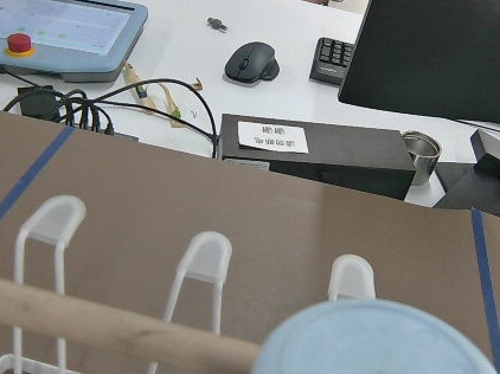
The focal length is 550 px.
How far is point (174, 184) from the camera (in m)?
0.49
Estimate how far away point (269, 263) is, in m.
0.44
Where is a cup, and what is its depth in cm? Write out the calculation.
Position in the image: (422, 147)
Opposite edges: (419, 131), (428, 180)
Apparent span = √((428 − 419)² + (180 − 131)²) = 50 px
True span ≈ 6.6 cm
Depth = focal length × true span ÷ apparent span = 550 × 6.6 ÷ 50 = 72.6 cm
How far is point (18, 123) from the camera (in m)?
0.51
